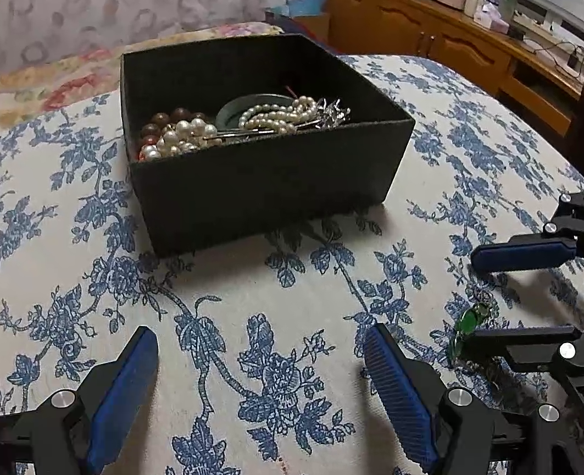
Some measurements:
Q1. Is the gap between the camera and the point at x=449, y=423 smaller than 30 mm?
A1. No

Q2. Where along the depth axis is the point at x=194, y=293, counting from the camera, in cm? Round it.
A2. 14 cm

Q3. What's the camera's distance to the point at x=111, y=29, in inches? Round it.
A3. 57 in

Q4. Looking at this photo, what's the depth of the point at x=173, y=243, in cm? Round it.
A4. 14 cm

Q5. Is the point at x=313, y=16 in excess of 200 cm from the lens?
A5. No

